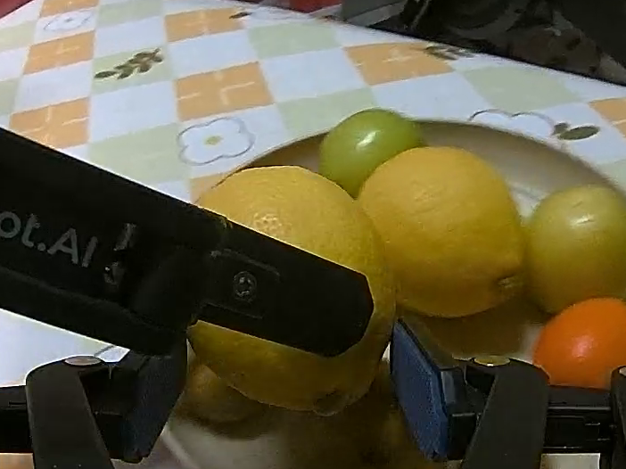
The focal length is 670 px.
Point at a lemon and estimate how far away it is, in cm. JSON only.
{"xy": [444, 213], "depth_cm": 20.7}
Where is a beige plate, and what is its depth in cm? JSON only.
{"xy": [251, 466], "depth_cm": 19.0}
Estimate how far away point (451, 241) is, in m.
0.203
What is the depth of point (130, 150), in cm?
35.9
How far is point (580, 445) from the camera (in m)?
0.084
